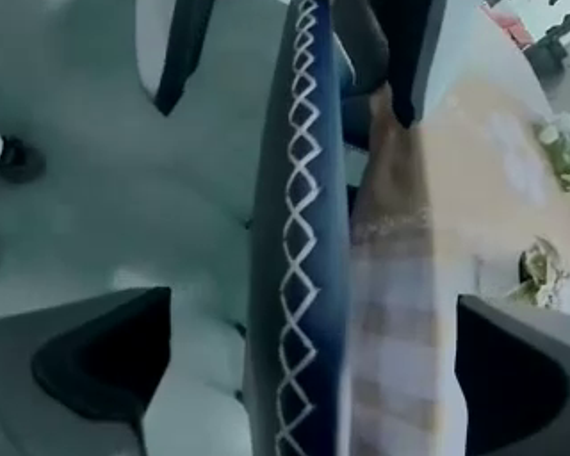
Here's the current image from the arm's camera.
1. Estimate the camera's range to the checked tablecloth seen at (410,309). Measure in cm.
21.9cm
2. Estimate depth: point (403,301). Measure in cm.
22.7cm
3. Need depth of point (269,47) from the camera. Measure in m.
1.180m
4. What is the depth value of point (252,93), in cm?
108.7cm
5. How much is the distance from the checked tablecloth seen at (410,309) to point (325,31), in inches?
8.7in
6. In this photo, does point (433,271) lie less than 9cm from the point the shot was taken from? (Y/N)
N
